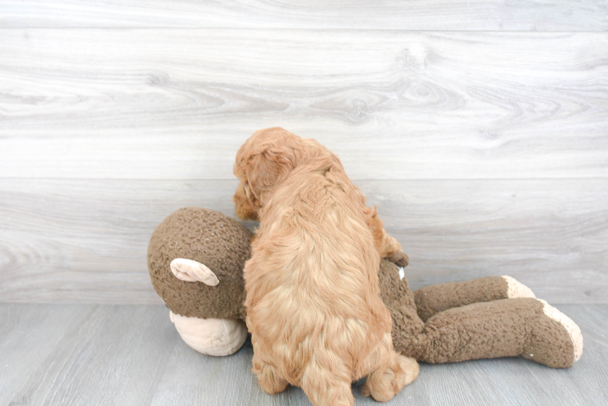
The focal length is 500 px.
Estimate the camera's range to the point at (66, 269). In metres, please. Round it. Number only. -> 0.86
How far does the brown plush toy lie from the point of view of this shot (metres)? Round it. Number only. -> 0.70
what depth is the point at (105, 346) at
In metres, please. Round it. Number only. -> 0.76
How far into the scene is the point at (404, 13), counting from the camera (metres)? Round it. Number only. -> 0.75
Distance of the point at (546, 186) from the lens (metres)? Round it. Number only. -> 0.81
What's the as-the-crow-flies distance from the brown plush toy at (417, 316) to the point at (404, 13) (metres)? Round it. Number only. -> 0.45
